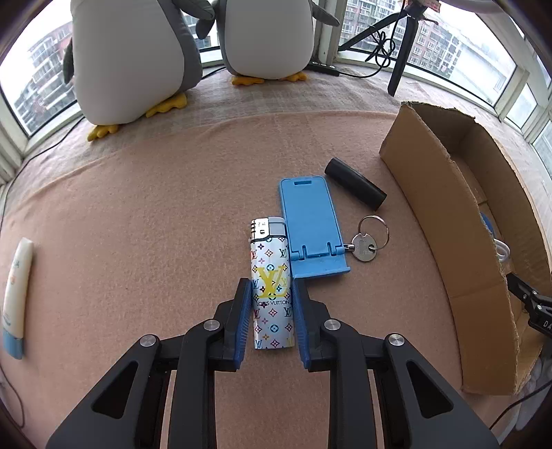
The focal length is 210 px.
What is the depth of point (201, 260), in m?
0.132
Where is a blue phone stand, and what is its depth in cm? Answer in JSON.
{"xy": [311, 225], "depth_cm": 13.6}
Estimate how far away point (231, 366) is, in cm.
6.5
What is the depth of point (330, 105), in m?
0.216
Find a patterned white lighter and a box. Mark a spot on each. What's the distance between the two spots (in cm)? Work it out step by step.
Patterned white lighter: at (271, 276), depth ≈ 11.6 cm
Box: at (449, 214), depth ≈ 11.0 cm
Gap in the image plane ≈ 12.9 cm
Depth gap = 11.6 - 11.0 = 0.6 cm
Straight-line distance = √(gap in the image plane² + depth gap²) = √(12.9² + 0.6²) = 12.9 cm
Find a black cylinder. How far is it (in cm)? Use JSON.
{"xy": [355, 188], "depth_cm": 14.9}
